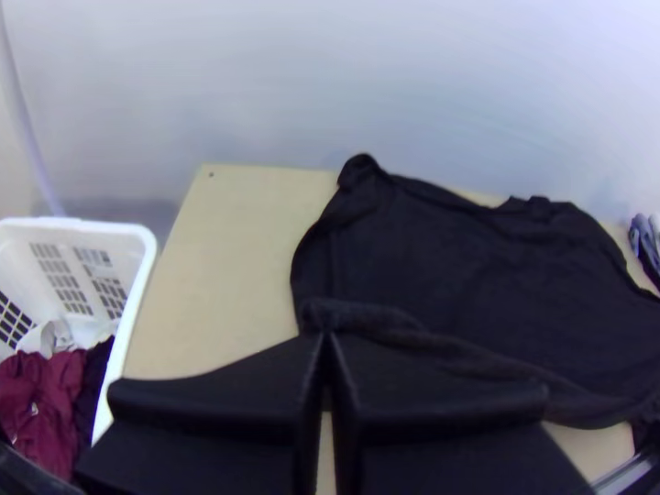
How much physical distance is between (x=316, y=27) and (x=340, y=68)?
0.07 meters

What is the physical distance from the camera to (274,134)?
0.48 meters

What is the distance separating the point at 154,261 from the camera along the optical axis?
0.34 m

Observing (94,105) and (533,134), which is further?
(533,134)

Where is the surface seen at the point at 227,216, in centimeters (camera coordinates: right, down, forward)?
(-13.0, -3.9, 38.7)

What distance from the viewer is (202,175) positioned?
1.428 ft

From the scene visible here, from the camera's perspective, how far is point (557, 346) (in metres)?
0.30

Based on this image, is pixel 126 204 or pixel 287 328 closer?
pixel 287 328

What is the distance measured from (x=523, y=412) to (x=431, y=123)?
0.52 m

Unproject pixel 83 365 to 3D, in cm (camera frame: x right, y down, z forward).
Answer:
(-39.0, 18.5, 36.2)

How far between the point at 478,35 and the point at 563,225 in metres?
0.35

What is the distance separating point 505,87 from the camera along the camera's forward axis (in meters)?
0.42

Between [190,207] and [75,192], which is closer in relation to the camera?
[190,207]

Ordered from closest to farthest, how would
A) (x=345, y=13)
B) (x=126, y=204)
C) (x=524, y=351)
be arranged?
(x=524, y=351) → (x=345, y=13) → (x=126, y=204)

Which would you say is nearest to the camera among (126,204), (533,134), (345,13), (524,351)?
(524,351)

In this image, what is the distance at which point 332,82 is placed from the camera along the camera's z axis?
424 mm

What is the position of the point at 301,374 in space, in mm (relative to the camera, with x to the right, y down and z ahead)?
(-6, 26, 60)

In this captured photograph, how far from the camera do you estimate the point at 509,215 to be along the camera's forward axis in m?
0.44

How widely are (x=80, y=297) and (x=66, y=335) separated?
0.11m

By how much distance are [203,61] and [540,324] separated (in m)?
0.58

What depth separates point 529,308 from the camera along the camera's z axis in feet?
1.11

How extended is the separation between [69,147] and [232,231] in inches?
17.02

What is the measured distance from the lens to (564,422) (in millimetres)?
242
